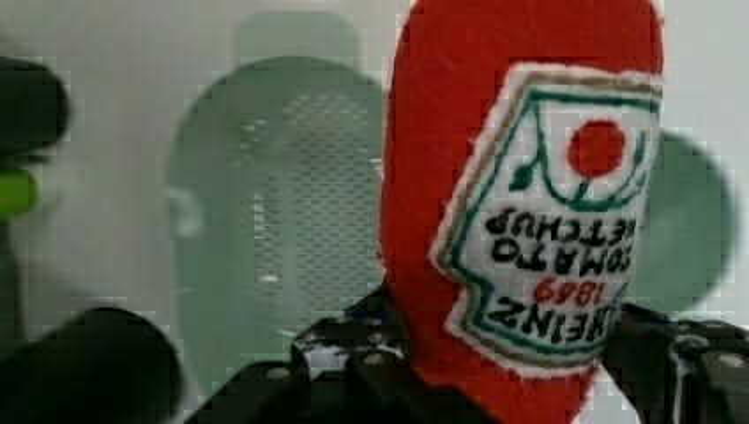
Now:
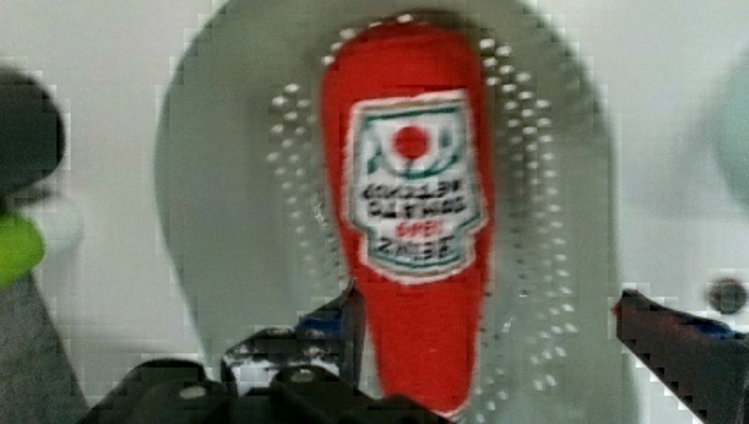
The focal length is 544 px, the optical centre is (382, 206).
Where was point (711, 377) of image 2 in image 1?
on the gripper
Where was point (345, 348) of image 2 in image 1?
on the gripper
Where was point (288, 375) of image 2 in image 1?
on the gripper
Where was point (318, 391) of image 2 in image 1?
on the gripper
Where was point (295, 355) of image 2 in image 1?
on the gripper
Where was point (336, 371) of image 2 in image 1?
on the gripper
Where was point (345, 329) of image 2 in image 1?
on the gripper
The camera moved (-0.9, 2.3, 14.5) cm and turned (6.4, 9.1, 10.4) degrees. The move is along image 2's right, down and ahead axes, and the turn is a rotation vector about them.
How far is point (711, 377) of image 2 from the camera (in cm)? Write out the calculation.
Match in image 1: it moves with the camera, so can't triangulate
Depth ≈ 12.5 cm
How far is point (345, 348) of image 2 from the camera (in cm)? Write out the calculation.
Match in image 1: it moves with the camera, so can't triangulate
Depth ≈ 11.8 cm
